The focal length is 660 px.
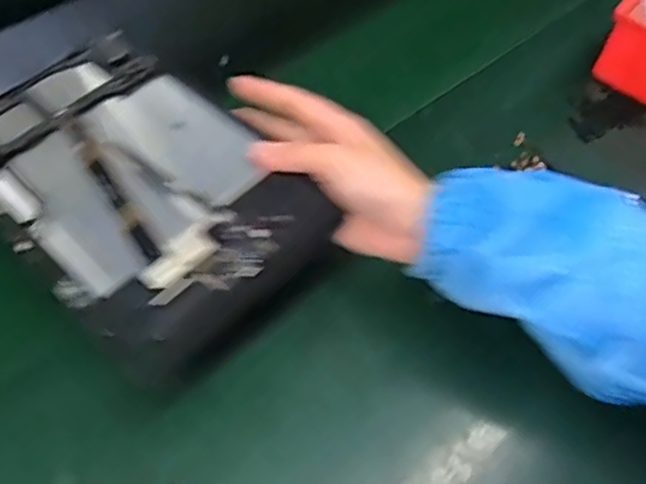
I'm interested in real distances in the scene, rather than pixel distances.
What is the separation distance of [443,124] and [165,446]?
318 mm

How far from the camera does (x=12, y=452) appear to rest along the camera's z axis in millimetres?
369

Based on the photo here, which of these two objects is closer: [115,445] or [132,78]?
[115,445]

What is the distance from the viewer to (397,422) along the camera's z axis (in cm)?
38.8

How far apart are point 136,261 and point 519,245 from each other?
0.21 metres

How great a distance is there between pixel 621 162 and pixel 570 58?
0.10 metres

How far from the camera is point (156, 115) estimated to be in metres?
0.43

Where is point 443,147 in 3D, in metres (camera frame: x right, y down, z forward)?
(0.095, -0.074, 0.519)

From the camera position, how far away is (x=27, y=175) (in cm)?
41.7

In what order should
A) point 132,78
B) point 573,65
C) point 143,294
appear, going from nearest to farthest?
point 143,294, point 132,78, point 573,65

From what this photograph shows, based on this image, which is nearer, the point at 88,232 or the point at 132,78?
the point at 88,232

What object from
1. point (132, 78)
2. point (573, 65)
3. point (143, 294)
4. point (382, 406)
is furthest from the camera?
point (573, 65)

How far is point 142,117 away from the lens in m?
0.43

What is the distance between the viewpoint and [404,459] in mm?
374

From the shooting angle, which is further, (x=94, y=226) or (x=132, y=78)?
(x=132, y=78)

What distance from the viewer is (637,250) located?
0.33 metres

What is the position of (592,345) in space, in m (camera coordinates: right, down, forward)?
(0.141, 0.054, 0.341)

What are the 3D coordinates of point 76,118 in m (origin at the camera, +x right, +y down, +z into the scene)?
(-0.162, -0.081, 0.444)

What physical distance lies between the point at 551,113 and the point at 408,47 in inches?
31.32

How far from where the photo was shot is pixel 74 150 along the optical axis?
42.1 centimetres

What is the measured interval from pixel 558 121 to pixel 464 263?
0.761ft

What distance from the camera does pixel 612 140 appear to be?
519 millimetres

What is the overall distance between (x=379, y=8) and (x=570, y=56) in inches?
30.80
